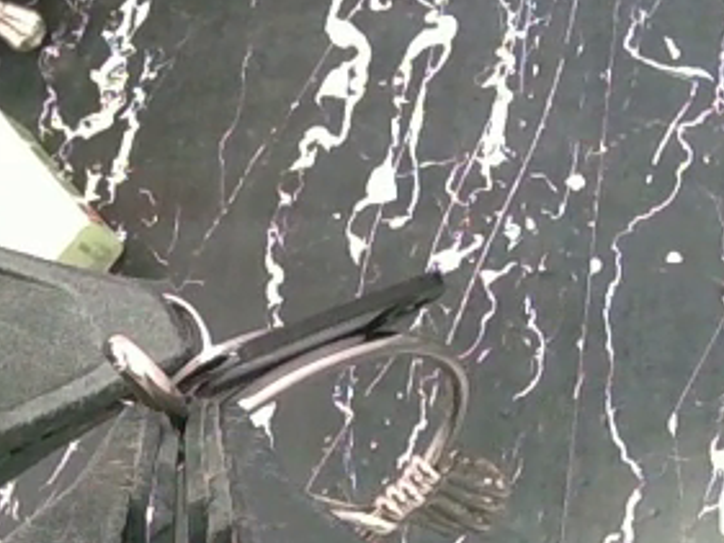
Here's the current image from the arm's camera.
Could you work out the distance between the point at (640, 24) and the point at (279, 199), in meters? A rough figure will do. I get 0.16m.
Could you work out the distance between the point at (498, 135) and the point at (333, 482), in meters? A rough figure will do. I get 0.16m.
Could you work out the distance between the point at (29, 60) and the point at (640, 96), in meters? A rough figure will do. I get 0.34m.
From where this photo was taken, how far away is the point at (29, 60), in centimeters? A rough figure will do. The depth is 56cm.
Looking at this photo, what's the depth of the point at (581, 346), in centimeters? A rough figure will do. 38cm, roughly.
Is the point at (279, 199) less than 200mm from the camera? No.
